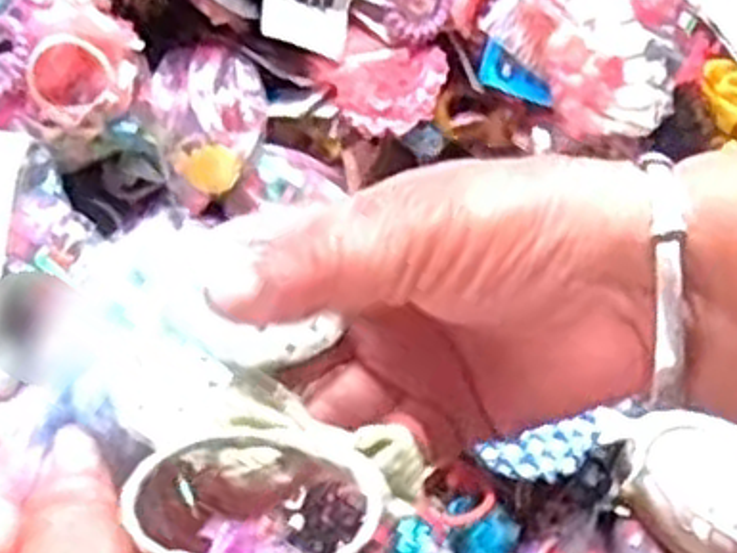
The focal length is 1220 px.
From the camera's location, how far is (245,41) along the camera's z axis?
84.2cm

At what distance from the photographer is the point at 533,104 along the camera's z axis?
2.901 ft

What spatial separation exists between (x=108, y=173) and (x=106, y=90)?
3.49 inches

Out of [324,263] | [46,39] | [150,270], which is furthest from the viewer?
[46,39]

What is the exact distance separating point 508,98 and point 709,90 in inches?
5.81

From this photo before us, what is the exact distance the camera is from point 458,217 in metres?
0.29

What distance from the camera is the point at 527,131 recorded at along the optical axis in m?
0.89

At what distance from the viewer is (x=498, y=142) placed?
903 millimetres

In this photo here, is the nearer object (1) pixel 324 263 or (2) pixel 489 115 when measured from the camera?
(1) pixel 324 263

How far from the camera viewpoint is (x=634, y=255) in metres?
0.30

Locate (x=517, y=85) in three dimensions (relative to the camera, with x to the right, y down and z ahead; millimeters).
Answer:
(107, -136, 874)

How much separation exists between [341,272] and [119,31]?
1.881 feet

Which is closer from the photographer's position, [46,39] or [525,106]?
[46,39]

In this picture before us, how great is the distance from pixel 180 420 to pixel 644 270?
0.12 meters

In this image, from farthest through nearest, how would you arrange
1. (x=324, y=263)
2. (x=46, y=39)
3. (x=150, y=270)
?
(x=46, y=39), (x=150, y=270), (x=324, y=263)

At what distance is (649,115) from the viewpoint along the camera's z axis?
834 millimetres

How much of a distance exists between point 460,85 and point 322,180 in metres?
0.15

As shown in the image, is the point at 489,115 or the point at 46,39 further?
the point at 489,115

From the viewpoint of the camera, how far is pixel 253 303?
0.29 m

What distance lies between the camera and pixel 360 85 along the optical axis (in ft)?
2.80

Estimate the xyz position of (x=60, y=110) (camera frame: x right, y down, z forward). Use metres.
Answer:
(-0.196, -0.106, 0.809)

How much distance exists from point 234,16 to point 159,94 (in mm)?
72

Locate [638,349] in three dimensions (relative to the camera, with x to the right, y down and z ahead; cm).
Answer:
(6.9, 1.8, 30.6)
